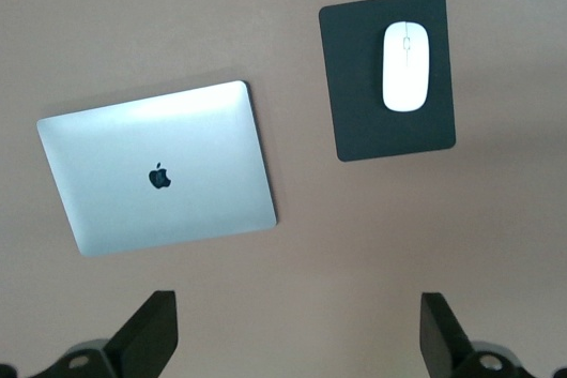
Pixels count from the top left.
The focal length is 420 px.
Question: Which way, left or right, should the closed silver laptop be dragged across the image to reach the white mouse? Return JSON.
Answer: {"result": "right"}

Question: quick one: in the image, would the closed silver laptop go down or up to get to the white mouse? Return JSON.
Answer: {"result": "up"}

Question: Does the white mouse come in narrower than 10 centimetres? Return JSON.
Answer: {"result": true}

